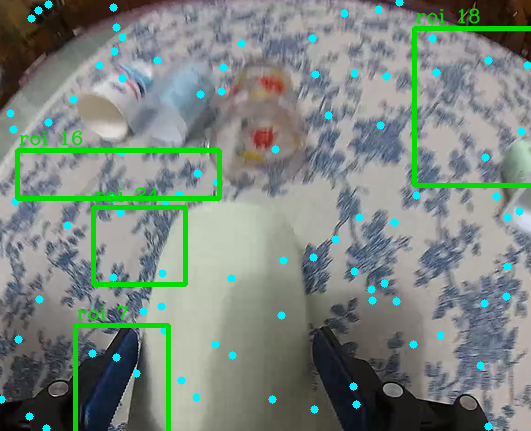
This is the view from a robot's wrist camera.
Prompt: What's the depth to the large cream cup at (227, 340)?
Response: about 9.4 cm

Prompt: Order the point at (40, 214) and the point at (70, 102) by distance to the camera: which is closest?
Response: the point at (40, 214)

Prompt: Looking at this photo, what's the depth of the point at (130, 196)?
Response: about 23.3 cm

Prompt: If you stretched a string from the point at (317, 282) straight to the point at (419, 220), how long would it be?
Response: about 9.1 cm

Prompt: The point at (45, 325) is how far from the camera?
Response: about 17.6 cm

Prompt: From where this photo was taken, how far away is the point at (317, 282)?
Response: about 17.5 cm

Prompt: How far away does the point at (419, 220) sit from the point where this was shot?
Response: about 18.9 cm

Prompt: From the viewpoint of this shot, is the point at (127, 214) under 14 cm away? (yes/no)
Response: no

